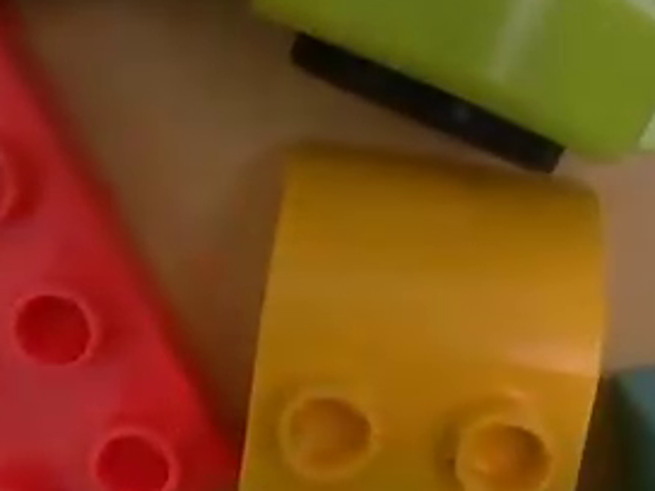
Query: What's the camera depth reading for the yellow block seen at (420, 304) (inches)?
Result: 3.4
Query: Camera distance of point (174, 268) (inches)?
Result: 4.2
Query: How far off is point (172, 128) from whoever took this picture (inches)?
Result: 4.1
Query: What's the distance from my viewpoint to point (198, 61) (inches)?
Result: 4.0
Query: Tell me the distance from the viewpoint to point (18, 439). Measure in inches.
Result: 3.9
